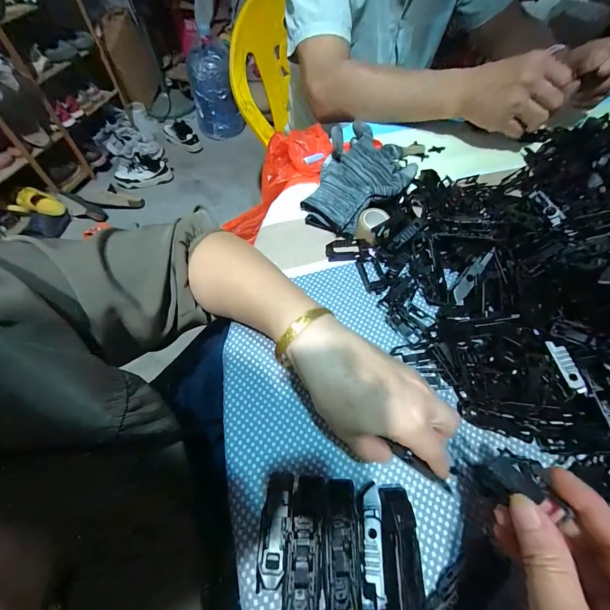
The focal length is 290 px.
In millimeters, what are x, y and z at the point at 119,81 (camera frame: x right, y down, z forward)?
(-1258, -1511, 2054)

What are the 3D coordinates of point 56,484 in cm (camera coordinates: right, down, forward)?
(-15.7, 11.4, 18.7)

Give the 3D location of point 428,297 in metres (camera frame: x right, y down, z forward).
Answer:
(0.129, -0.007, 0.305)

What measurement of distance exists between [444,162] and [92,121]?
2.285 meters

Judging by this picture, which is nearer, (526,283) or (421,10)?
(526,283)

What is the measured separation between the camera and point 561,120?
0.466m

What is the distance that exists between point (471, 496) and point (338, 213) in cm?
29.4

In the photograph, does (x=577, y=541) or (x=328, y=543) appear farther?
(x=328, y=543)

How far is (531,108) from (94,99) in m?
2.281

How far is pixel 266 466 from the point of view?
0.750 ft

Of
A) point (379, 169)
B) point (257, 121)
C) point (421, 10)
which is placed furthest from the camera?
point (257, 121)

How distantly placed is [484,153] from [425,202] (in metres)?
0.159

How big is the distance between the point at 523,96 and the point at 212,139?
79.60 inches

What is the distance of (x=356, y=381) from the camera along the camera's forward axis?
0.177 meters

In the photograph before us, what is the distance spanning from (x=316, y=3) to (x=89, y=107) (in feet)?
6.117

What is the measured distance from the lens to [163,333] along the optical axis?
0.262 meters

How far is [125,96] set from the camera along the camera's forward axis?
213.2 cm

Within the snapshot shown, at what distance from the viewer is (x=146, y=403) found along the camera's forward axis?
22.8 cm

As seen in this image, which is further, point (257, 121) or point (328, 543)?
point (257, 121)

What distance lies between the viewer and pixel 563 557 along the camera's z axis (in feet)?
0.435

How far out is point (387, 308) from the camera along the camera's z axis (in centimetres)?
30.2

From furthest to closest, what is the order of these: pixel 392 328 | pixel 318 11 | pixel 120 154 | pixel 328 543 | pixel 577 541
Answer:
pixel 120 154 → pixel 318 11 → pixel 392 328 → pixel 328 543 → pixel 577 541

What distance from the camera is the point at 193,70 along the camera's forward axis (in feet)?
5.648
